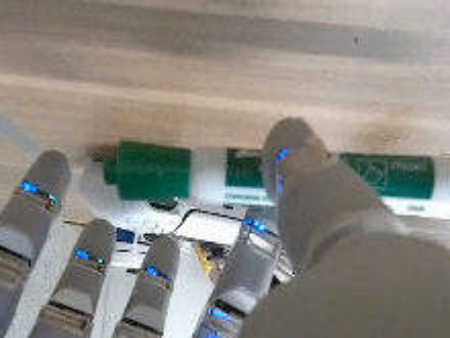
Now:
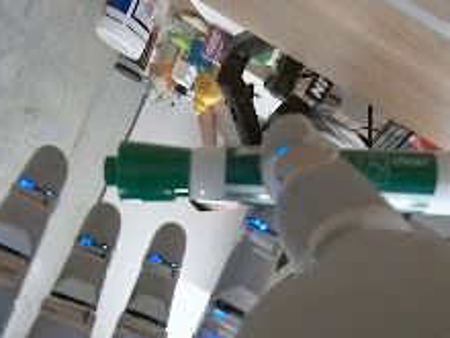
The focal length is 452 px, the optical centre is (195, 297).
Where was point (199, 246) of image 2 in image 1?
out of view
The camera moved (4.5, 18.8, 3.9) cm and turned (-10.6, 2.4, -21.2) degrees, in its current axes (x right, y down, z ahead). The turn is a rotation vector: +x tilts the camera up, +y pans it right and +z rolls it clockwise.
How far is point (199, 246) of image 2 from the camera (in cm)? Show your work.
In image 1: out of view, so can't triangulate
Depth ~ 244.1 cm
